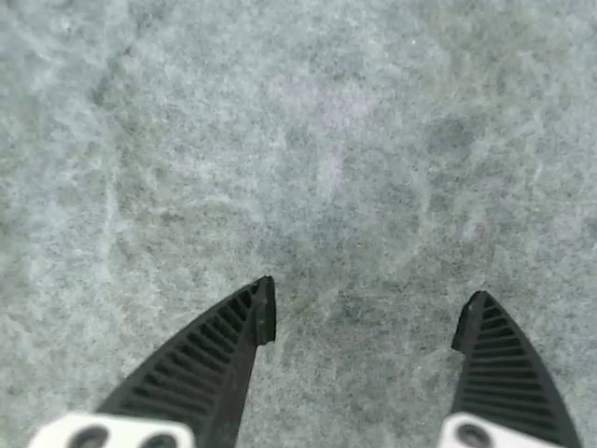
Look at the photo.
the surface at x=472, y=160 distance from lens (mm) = 148
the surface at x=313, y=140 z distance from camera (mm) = 143
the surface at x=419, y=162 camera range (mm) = 146
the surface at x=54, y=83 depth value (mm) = 136
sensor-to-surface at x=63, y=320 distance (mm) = 138
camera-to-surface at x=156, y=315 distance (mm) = 141
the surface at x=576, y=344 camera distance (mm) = 153
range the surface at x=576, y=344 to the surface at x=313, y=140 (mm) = 120
